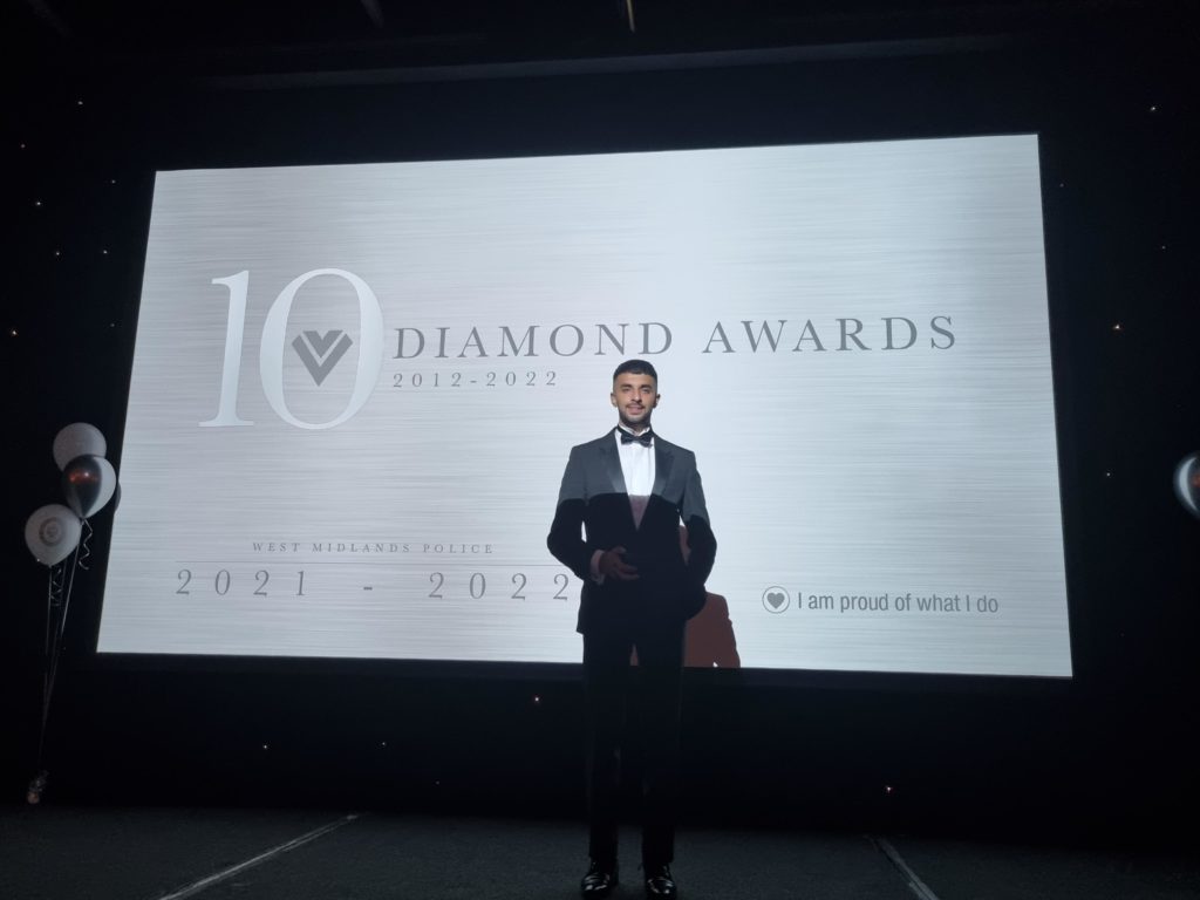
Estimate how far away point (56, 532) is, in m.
2.91
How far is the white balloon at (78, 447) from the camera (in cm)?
298.8
